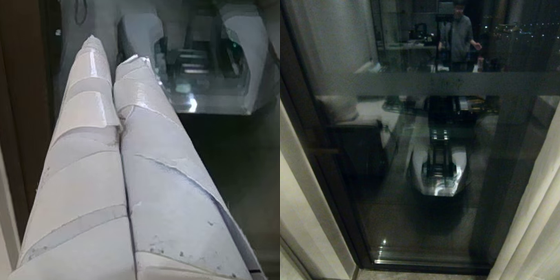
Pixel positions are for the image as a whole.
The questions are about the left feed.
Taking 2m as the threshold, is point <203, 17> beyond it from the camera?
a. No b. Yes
a
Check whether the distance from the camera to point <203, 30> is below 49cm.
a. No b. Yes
a
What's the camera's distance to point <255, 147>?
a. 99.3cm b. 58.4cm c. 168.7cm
a
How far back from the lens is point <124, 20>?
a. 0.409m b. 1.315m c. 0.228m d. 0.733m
d
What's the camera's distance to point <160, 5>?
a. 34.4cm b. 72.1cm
b
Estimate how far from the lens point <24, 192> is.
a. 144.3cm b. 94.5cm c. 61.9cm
b
